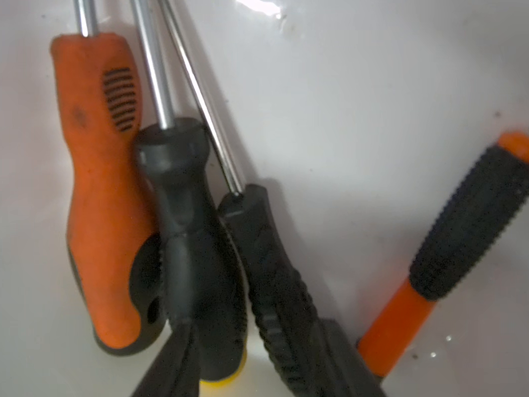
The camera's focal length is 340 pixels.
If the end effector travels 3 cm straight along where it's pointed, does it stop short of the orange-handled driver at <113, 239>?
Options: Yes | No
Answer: No
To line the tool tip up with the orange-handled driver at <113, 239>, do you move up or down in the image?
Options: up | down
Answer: up
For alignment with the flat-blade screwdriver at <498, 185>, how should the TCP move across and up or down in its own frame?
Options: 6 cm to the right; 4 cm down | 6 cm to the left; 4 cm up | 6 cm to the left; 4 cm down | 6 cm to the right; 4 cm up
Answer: 6 cm to the right; 4 cm up
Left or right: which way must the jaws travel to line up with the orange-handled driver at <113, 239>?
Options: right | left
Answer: left
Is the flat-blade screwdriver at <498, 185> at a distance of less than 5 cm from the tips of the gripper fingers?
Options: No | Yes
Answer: No
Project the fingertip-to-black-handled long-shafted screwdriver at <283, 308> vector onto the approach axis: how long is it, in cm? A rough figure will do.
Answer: 1 cm.
